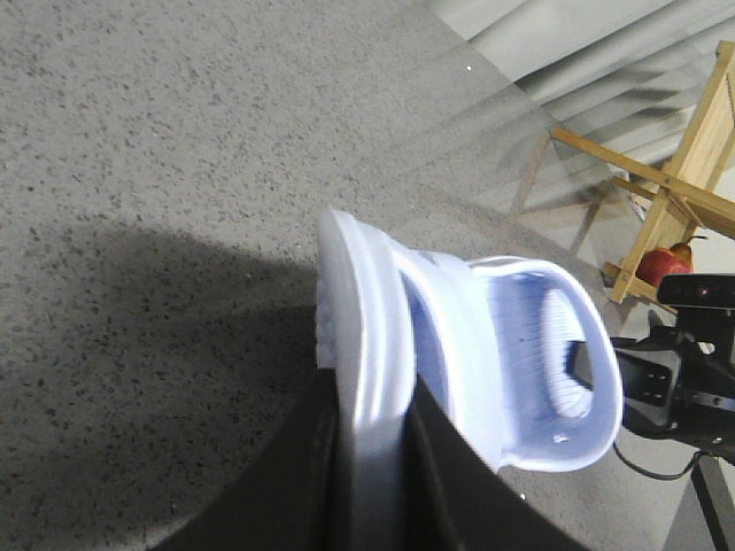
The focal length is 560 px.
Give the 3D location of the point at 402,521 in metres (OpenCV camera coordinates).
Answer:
(0.005, 0.043, 0.092)

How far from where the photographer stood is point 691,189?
0.809 m

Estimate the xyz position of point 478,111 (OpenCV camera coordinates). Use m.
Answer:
(0.126, -0.162, 0.651)

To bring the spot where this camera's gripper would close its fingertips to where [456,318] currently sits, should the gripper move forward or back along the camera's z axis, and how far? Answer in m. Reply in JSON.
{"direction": "forward", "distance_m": 0.042}

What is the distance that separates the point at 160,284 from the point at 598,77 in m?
0.862

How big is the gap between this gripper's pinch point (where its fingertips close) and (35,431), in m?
0.115

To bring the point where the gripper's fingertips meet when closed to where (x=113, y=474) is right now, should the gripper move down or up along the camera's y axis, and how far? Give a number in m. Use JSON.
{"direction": "down", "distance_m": 0.039}

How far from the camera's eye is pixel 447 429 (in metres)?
0.090

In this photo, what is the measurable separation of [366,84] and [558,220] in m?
0.462

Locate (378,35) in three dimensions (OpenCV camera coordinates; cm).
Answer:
(0.9, -18.5, 48.2)

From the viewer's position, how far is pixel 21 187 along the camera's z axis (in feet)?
0.627

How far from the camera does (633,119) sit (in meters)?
1.079

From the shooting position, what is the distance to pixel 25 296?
0.594ft

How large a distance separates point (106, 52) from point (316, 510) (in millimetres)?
229

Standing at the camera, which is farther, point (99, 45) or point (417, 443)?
point (99, 45)

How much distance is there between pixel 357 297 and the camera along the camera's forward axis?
0.357 ft

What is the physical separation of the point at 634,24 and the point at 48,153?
79.1 cm

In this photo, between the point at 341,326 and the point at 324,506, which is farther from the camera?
the point at 341,326

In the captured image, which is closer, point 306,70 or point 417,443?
point 417,443

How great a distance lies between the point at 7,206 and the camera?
0.186 m

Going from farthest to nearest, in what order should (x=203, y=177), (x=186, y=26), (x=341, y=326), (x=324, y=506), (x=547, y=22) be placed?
(x=547, y=22) > (x=186, y=26) > (x=203, y=177) > (x=341, y=326) > (x=324, y=506)

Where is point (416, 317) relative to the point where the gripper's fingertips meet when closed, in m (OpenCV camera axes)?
(0.013, -0.016, 0.032)

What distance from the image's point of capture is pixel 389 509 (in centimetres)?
9.3

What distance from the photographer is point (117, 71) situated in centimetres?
24.0

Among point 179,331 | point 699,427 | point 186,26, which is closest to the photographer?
point 179,331

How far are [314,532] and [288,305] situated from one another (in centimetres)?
21.7

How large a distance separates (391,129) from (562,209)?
1.556 ft
